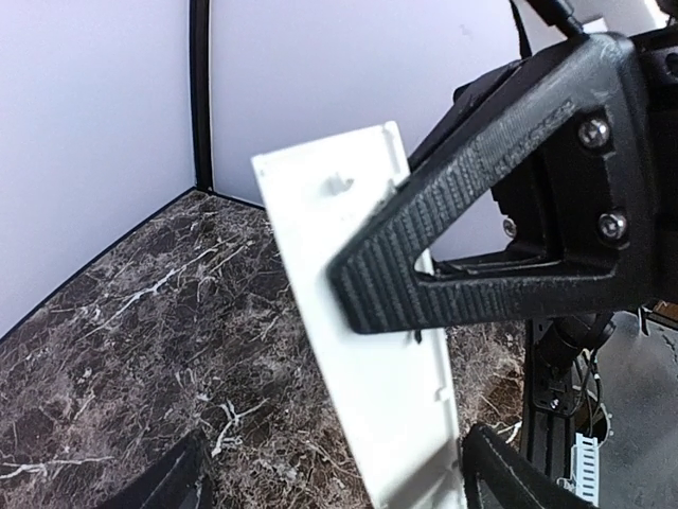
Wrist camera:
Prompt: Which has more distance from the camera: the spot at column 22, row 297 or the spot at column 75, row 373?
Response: spot at column 22, row 297

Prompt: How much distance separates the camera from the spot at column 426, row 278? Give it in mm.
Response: 68

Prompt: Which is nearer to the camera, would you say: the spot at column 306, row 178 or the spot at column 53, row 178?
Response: spot at column 306, row 178

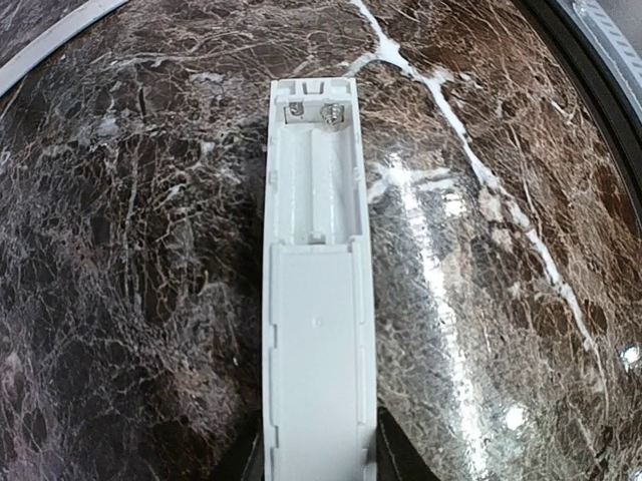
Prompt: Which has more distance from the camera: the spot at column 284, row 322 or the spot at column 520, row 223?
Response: spot at column 520, row 223

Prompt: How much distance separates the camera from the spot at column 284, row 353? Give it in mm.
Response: 83

